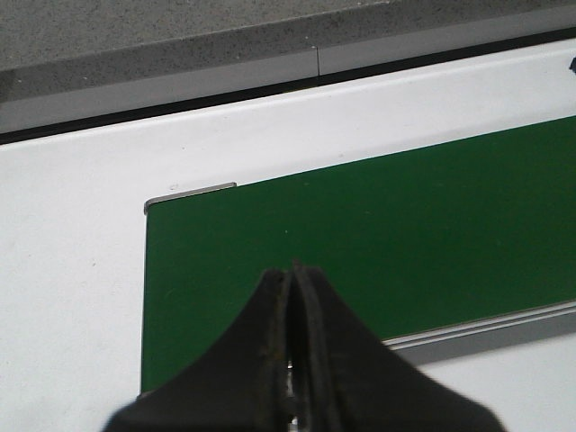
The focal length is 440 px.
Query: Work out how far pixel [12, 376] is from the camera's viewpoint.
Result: ~36.7 centimetres
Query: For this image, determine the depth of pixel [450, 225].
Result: ~32.8 centimetres
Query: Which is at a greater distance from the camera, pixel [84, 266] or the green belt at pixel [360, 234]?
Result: pixel [84, 266]
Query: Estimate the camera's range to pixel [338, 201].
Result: ~35.2 centimetres
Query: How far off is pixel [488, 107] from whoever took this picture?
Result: ~48.6 centimetres
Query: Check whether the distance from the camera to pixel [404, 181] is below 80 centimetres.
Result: yes
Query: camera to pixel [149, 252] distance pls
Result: ~34.5 centimetres
